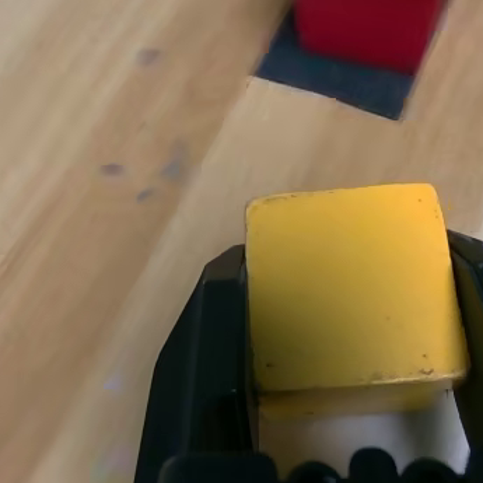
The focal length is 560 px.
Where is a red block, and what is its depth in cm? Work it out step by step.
Pixel: (360, 14)
Edge pixels: (295, 1), (435, 27)
Span in pixels = sqrt((435 - 295)^2 + (27 - 1)^2) = 142 px
True span ≈ 4.2 cm
Distance from the camera = focal length * true span / span in pixels = 560 * 4.2 / 142 = 16.6 cm
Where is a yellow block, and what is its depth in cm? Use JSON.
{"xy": [357, 331], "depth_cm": 10.2}
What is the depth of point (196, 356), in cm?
8.8
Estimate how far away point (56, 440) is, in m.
0.14
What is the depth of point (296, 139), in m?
0.17
